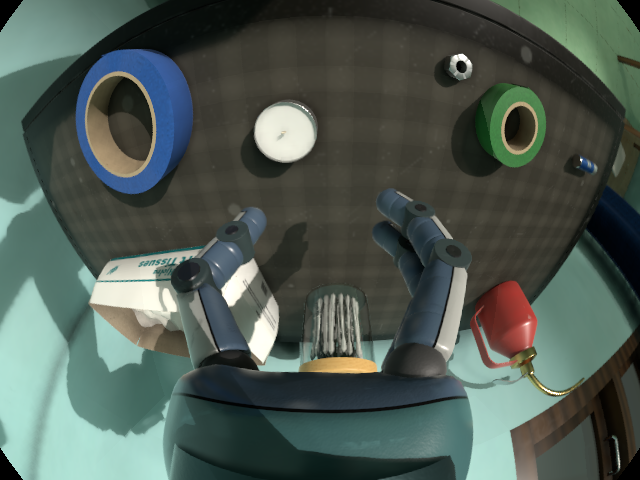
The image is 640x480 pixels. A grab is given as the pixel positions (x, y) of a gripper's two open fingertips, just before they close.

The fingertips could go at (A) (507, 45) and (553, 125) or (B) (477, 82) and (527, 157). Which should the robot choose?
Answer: B

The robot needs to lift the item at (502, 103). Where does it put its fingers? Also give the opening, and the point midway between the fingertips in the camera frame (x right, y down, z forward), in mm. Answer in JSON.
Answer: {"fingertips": [[493, 170], [519, 72]], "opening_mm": 85, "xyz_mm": [141, -88, 115]}

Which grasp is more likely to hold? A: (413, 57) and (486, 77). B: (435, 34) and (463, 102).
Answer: B

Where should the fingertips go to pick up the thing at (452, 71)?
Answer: [[451, 37], [458, 94]]

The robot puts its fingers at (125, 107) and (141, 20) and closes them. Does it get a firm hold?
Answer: Yes

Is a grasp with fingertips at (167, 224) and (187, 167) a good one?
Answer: No

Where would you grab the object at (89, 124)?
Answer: [[140, 147], [156, 193]]

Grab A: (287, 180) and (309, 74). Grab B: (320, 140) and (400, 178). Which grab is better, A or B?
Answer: A

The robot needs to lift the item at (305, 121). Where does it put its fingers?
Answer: [[248, 105], [325, 154]]

